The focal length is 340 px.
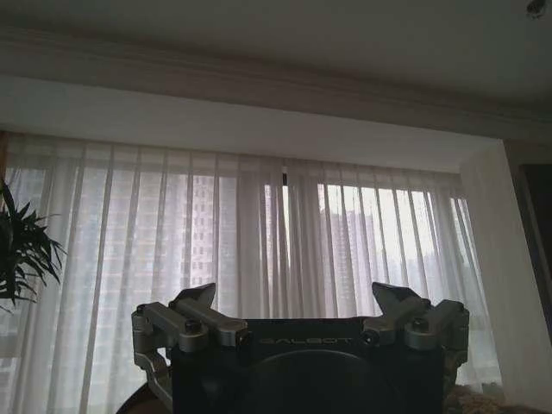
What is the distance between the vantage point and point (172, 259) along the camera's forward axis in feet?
7.873

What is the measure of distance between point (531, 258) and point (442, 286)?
0.927 m

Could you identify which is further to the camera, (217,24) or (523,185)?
(523,185)

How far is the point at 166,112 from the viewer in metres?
1.983

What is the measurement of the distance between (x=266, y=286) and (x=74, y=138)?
1707mm

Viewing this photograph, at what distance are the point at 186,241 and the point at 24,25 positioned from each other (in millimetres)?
1497

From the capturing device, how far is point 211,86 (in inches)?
73.40

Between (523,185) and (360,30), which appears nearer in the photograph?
(360,30)

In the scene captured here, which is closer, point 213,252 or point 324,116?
point 324,116

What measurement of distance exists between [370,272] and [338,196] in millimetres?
693

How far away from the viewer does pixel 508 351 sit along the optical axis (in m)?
2.278

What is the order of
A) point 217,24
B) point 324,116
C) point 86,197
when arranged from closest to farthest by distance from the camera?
point 217,24, point 324,116, point 86,197

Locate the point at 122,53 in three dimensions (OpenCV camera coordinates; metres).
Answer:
(-0.804, -0.814, 1.741)

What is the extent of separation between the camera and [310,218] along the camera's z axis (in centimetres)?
282.3

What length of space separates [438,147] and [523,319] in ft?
4.204

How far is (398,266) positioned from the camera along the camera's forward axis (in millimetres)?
2910

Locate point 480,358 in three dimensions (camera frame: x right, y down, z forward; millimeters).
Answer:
(1729, 1258, 2881)

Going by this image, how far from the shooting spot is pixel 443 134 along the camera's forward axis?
2.301 meters

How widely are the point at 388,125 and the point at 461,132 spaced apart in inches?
21.79

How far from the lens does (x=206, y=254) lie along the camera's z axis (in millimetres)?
2477

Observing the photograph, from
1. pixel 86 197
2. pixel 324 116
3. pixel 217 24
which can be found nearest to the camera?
pixel 217 24

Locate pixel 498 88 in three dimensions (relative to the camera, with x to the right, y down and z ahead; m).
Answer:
(1.443, -0.801, 2.208)

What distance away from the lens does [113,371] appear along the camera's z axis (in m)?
2.111
